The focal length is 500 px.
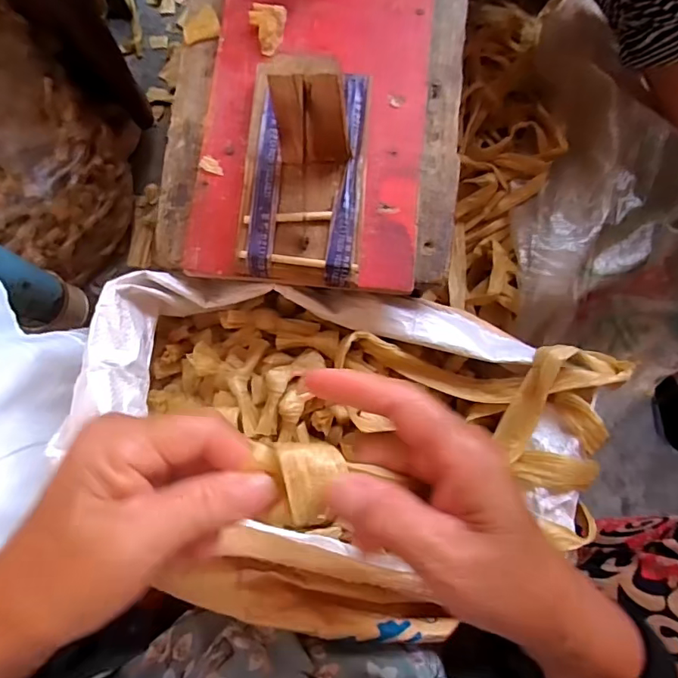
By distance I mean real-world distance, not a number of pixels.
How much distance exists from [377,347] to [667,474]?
633 mm

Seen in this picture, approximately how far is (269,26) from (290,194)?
14.3 cm

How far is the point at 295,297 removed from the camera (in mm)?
383

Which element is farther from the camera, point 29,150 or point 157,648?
point 29,150

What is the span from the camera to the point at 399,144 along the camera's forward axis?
384 millimetres

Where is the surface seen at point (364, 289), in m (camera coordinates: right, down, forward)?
(0.018, -0.035, 0.360)

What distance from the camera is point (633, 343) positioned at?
29.76 inches

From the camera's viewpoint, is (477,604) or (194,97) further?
(194,97)

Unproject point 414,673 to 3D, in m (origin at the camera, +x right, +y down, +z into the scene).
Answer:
(0.049, 0.217, 0.326)

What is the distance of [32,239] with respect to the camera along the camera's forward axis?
69.4 centimetres

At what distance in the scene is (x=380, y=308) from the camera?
396mm

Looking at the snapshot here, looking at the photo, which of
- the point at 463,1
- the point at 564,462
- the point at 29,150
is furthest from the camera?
the point at 29,150

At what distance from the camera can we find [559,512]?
391 mm

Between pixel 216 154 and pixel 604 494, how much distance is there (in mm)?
726

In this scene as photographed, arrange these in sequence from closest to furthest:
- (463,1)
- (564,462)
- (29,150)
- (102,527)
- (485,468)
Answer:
(102,527)
(485,468)
(564,462)
(463,1)
(29,150)

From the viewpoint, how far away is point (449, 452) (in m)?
0.20

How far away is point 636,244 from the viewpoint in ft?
2.27

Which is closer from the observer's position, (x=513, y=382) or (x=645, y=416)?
(x=513, y=382)

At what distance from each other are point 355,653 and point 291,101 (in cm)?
34.9

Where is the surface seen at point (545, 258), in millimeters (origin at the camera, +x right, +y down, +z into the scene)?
(276, -108, 674)

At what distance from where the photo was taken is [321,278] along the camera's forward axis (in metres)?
0.35

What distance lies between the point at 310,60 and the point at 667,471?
2.586ft

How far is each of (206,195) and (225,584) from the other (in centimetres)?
26.4
